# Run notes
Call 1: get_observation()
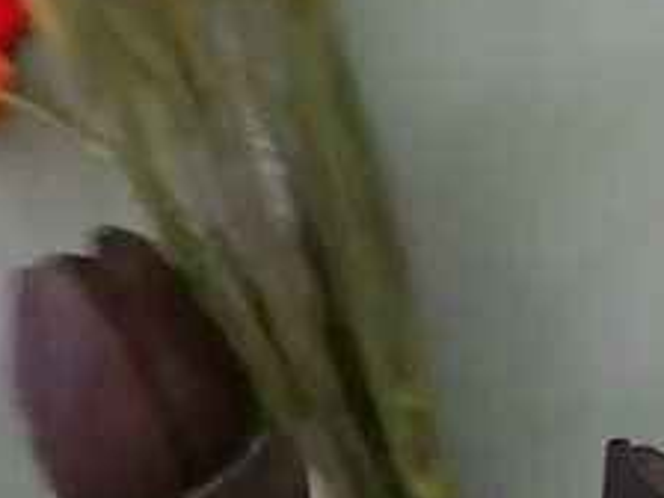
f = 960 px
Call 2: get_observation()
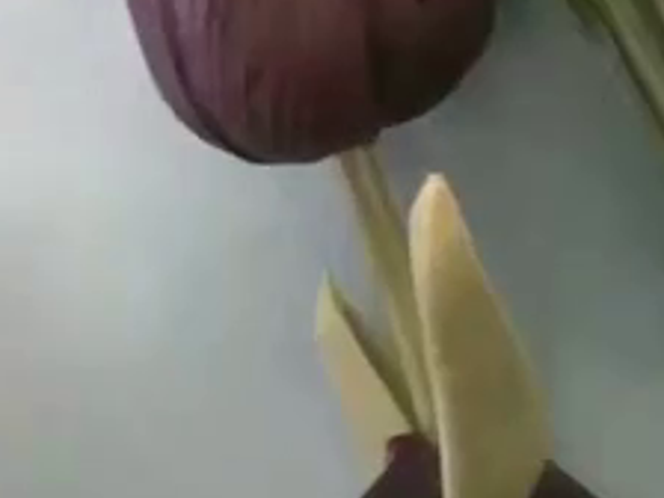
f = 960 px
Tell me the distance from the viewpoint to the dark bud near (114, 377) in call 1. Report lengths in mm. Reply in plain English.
It's 147 mm away.
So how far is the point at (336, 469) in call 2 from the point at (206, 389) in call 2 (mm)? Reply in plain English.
Somewhere around 20 mm.
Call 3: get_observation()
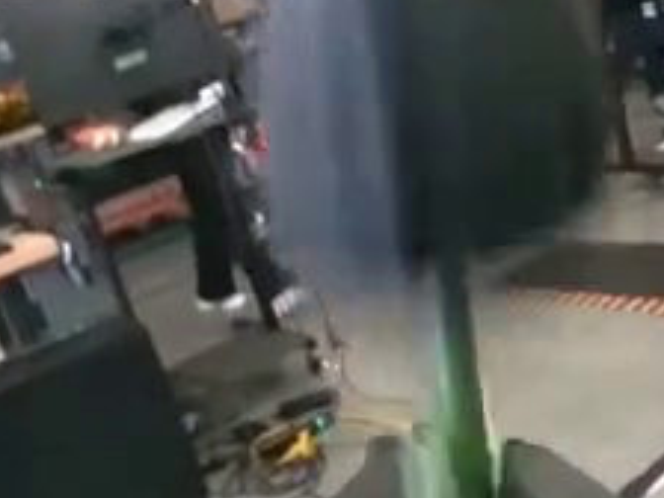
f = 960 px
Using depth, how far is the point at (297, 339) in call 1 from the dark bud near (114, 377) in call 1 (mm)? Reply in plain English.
The distance is about 29 mm.
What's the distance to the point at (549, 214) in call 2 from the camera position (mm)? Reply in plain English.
I'd estimate 106 mm.
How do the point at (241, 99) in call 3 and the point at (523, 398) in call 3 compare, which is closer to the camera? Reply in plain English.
The point at (523, 398) in call 3 is closer.
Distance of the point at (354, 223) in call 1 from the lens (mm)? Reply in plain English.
148 mm or so.
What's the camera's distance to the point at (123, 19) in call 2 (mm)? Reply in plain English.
Maybe 118 mm.
